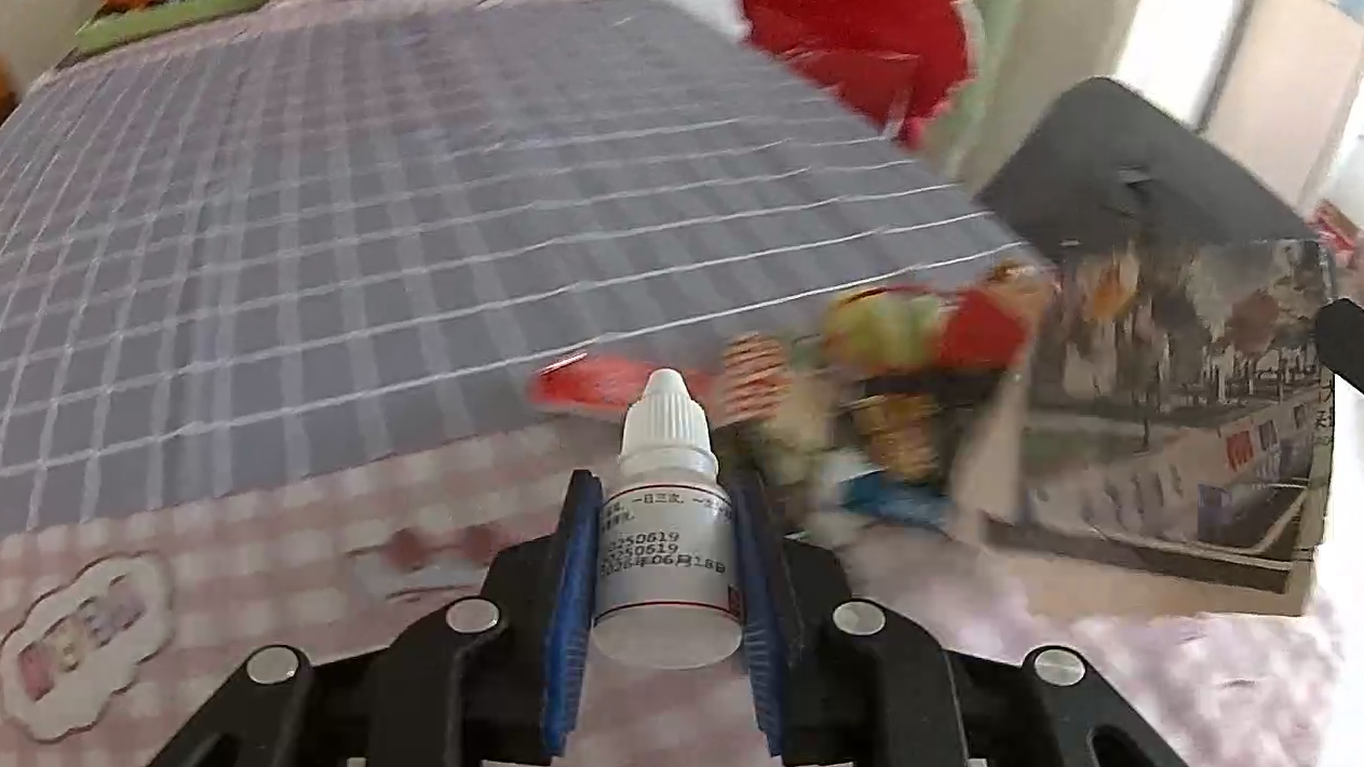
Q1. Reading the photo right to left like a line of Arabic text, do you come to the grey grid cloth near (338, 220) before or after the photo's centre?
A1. after

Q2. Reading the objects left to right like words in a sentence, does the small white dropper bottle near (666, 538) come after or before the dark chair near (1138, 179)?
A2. before

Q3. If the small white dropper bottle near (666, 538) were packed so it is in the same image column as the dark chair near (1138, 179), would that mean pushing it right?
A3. yes

